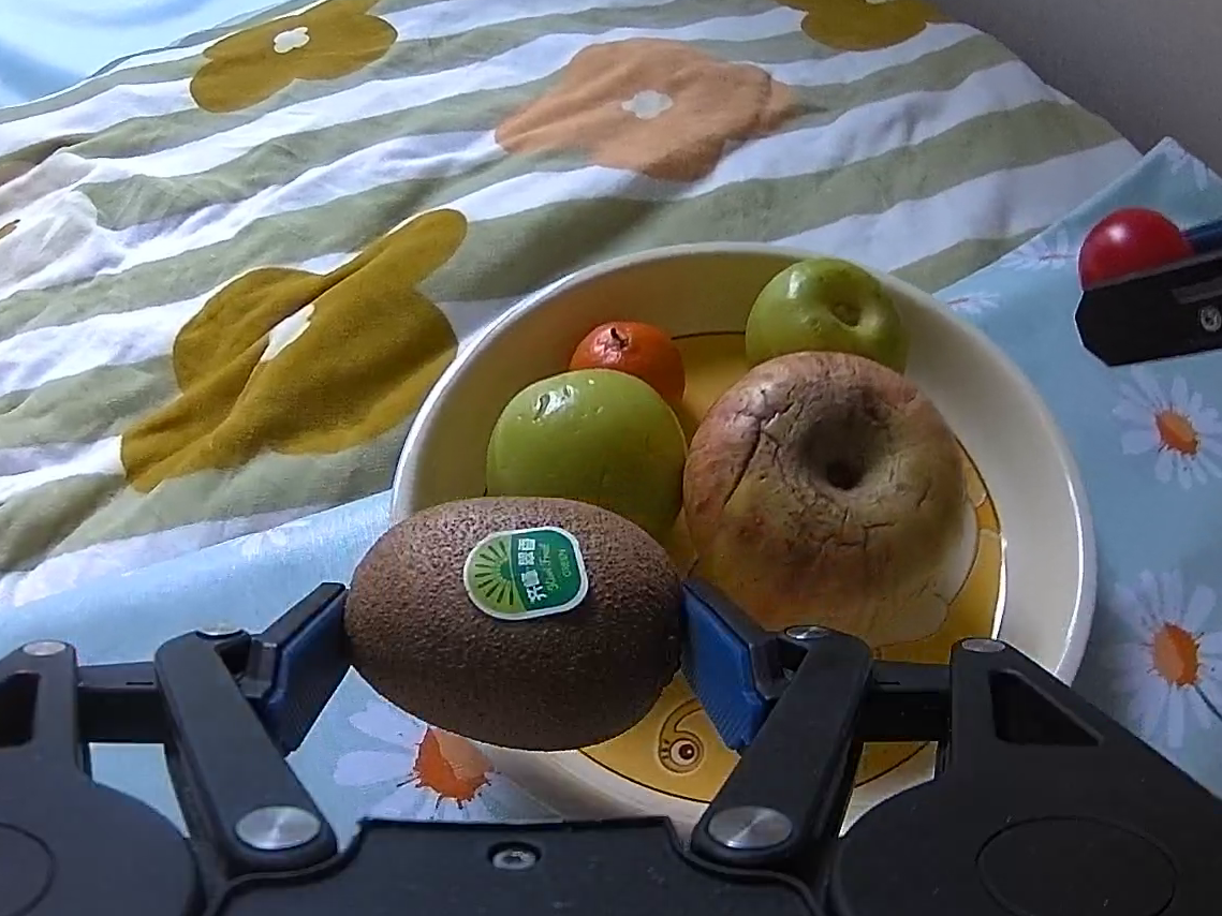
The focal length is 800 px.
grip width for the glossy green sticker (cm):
2
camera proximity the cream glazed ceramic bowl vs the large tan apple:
large tan apple
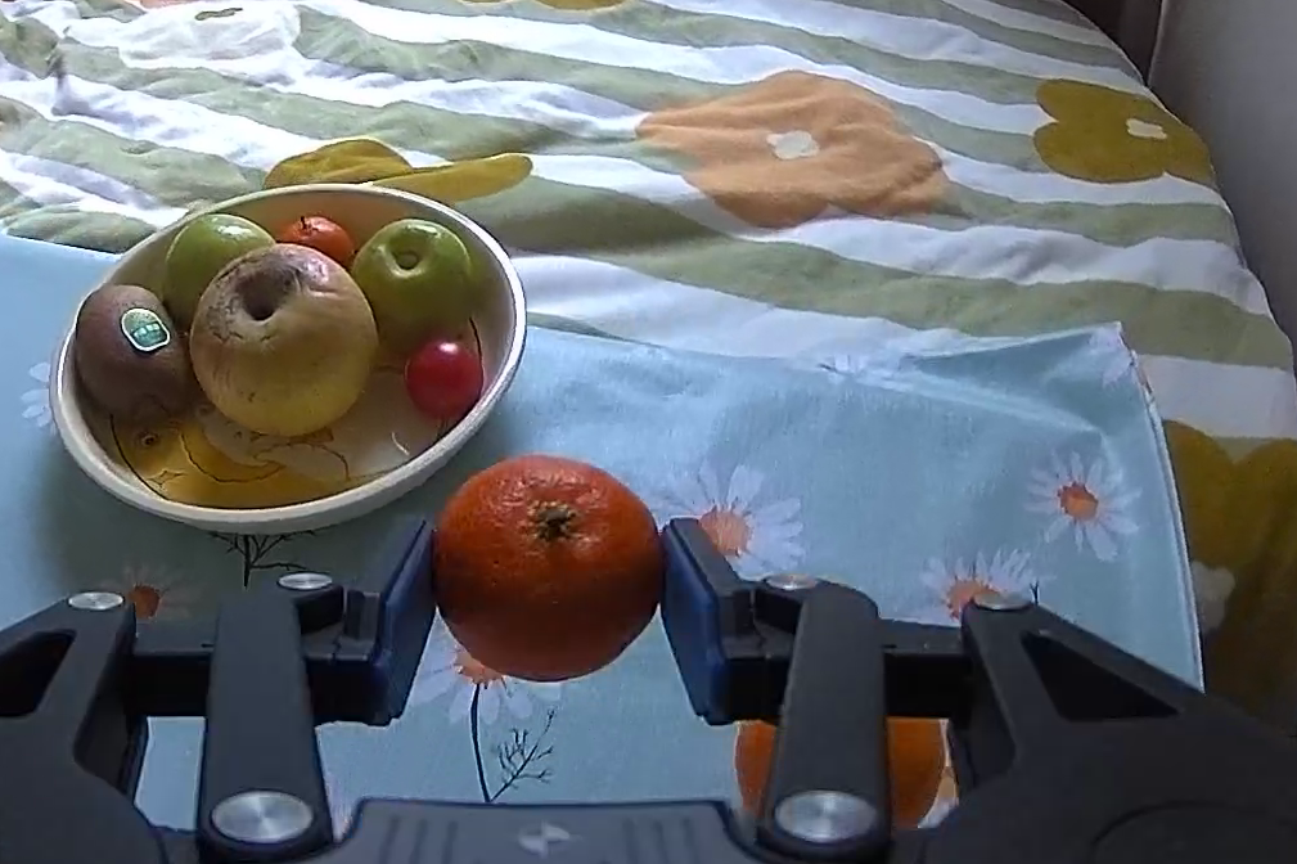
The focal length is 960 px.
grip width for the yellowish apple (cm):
7
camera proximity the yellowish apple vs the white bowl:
yellowish apple
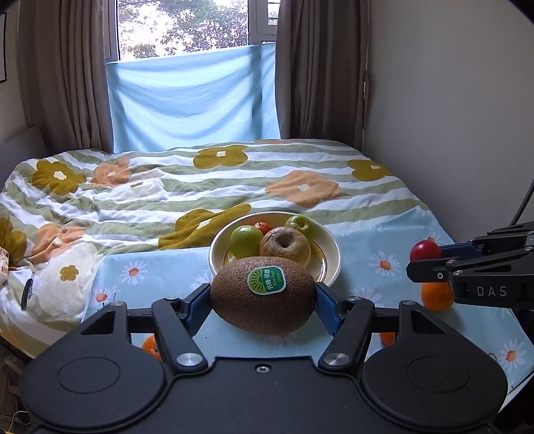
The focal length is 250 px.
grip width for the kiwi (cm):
6
